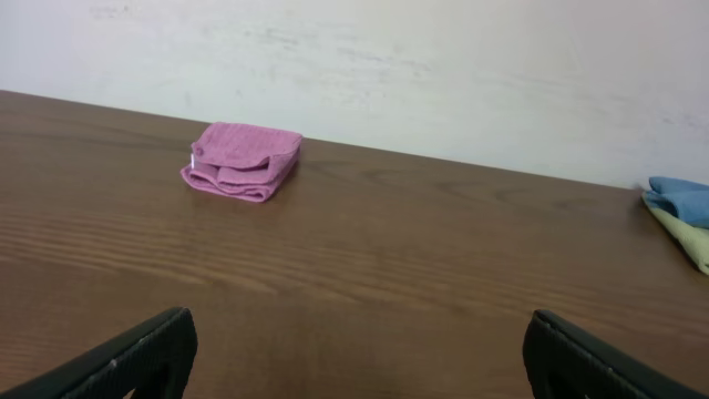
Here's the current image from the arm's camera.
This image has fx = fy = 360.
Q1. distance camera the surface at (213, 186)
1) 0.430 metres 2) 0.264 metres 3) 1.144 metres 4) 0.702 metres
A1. 1

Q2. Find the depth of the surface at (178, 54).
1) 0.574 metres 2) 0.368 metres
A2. 1

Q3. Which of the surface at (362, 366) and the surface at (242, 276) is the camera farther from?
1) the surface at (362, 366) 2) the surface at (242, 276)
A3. 2

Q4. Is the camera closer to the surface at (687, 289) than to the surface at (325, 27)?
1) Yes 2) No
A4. 1

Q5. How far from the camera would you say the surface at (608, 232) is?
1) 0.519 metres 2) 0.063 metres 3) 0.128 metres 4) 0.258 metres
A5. 1

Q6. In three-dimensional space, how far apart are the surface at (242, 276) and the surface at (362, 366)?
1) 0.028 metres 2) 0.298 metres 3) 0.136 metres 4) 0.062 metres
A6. 3

